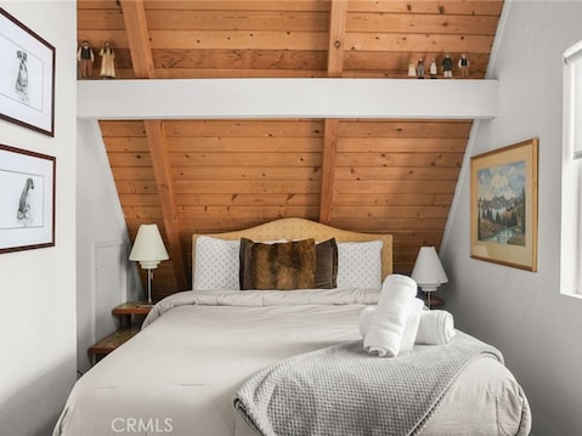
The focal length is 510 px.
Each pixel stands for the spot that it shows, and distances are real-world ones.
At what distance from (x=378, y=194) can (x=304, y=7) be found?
1.48 meters

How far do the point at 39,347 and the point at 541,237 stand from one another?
94.0 inches

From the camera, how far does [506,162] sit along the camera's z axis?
2.98 meters

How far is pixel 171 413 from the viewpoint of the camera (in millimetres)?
1696

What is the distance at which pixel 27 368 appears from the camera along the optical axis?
1960mm

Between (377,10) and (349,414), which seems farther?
(377,10)

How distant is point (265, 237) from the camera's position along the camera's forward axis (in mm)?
3996

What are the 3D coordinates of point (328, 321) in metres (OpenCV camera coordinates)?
(0.21, 0.57, 2.80)

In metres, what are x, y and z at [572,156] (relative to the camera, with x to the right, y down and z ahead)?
(1.33, -0.29, 2.38)

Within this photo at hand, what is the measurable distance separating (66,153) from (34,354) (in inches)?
33.6

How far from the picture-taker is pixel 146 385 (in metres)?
1.77

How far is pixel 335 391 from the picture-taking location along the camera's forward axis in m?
1.75

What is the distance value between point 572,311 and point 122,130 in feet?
9.51

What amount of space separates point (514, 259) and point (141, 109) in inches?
93.6

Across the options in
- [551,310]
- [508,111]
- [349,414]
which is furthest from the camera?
[508,111]

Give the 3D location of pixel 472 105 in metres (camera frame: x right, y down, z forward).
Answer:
(1.13, -0.70, 3.15)

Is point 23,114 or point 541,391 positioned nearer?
point 23,114

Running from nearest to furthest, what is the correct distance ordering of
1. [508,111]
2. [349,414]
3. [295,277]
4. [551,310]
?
[349,414] < [551,310] < [508,111] < [295,277]

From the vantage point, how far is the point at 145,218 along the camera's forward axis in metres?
4.02

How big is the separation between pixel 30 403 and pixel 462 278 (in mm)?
2855

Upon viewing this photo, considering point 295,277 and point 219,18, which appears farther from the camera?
point 295,277

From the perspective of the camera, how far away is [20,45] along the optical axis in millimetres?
1877

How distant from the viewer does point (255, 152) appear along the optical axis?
367 centimetres
